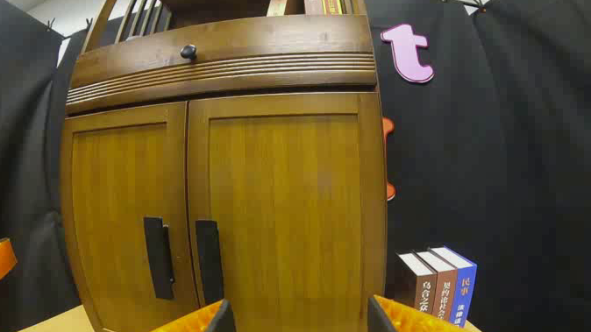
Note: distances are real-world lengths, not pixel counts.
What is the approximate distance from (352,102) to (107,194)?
44.9 cm

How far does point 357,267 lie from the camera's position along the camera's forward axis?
0.385 metres

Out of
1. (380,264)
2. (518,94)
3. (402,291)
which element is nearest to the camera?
(380,264)

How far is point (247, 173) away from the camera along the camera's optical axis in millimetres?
409

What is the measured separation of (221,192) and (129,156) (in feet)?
0.605

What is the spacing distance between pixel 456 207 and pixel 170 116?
0.988 metres

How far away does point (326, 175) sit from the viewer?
39.8 cm

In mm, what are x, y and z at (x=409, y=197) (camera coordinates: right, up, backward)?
(404, -126, -937)

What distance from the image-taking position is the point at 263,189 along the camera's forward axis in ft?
1.330

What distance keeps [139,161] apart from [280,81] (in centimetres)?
27.4

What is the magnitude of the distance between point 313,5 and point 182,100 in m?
0.424

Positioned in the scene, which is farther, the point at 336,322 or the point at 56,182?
the point at 56,182

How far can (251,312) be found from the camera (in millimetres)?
398

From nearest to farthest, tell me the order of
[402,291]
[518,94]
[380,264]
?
[380,264], [402,291], [518,94]

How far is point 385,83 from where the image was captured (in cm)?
97.1

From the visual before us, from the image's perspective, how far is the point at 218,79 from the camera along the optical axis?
1.379 ft

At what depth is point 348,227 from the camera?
0.390 meters

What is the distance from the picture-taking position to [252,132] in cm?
41.0

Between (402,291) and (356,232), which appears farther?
(402,291)

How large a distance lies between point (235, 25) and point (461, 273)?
0.661 meters

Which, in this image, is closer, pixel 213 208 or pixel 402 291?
pixel 213 208

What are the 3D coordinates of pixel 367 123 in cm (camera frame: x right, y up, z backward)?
(10.5, 7.1, -39.4)

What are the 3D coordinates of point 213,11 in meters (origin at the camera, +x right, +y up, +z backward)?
(-0.305, 0.662, -0.879)
